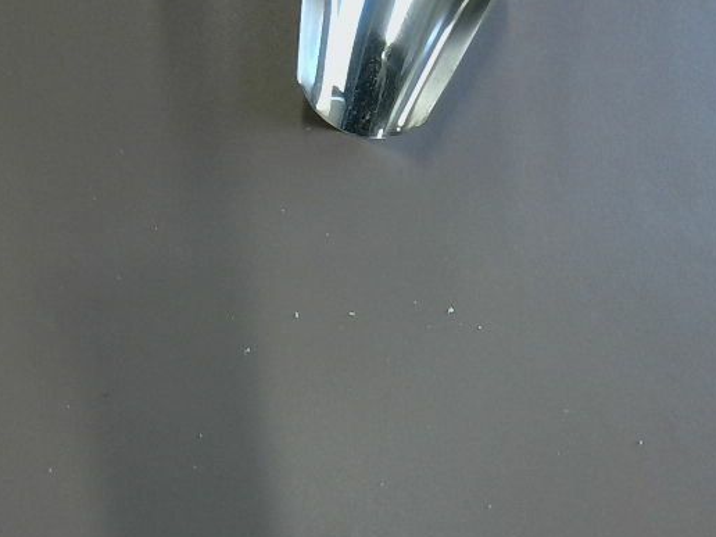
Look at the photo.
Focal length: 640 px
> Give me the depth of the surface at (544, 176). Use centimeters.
33.9
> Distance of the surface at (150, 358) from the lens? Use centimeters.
33.4
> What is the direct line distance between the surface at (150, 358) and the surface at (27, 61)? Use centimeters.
16.9
